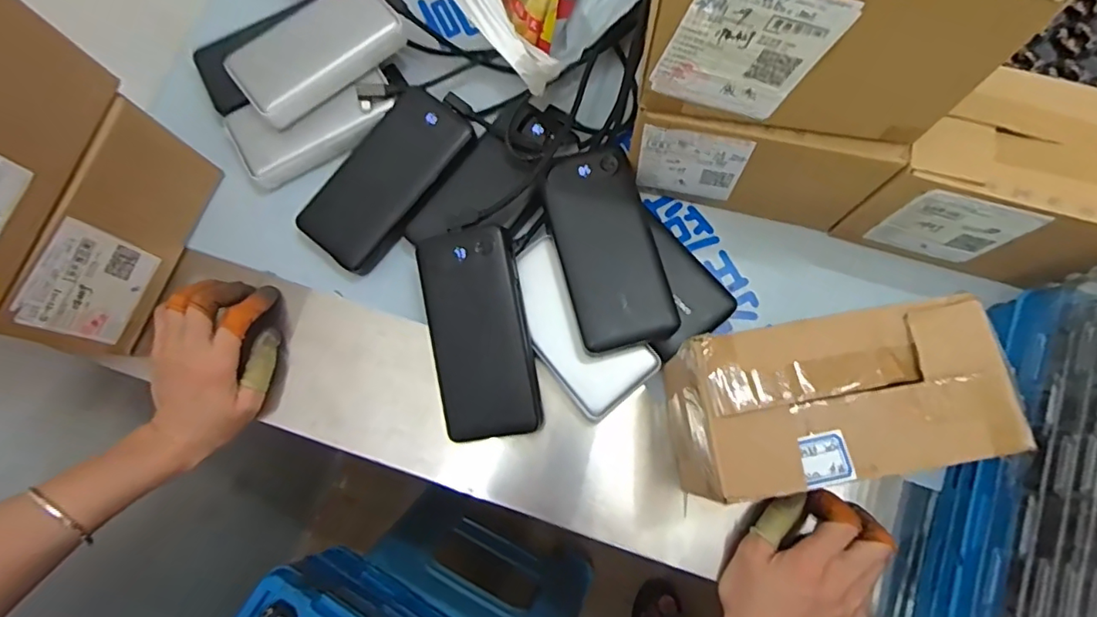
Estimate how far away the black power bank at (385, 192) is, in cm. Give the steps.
Edges: (450, 104), (326, 252)
Physical size ≈ 16.2 cm
Size in the image = sqrt((450 - 326)^2 + (252 - 104)^2) = 193 px
Focal length ≈ 560 px
Depth = focal length * physical size / size in the image = 560 * 16.2 / 193 = 47.0 cm
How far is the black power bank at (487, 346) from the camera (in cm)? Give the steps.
Edges: (460, 229), (498, 436)
Physical size ≈ 15.9 cm
Size in the image = sqrt((498 - 460)^2 + (436 - 229)^2) = 210 px
Depth = focal length * physical size / size in the image = 560 * 15.9 / 210 = 42.4 cm
